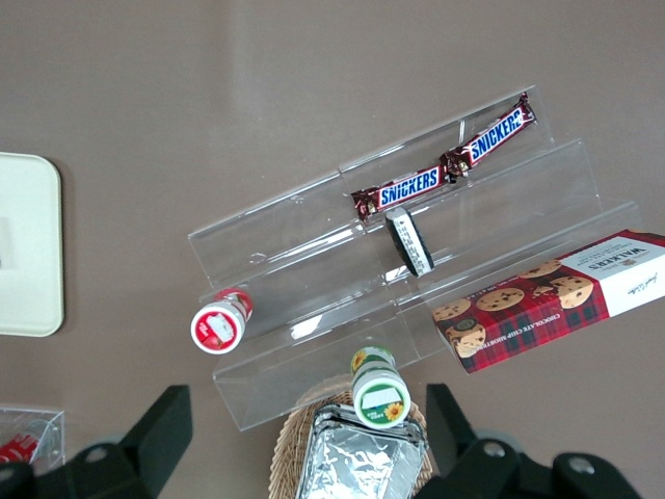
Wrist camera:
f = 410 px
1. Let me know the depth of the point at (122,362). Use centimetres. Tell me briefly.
About 59.5 centimetres from the camera.
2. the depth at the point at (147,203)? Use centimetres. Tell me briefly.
The camera is 56.1 centimetres from the point at (147,203).
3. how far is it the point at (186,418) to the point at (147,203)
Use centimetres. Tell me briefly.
Approximately 48.6 centimetres.
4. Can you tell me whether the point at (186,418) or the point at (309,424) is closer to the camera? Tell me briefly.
The closer one is the point at (186,418).
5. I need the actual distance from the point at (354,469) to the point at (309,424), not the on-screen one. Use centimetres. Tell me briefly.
Around 8.4 centimetres.
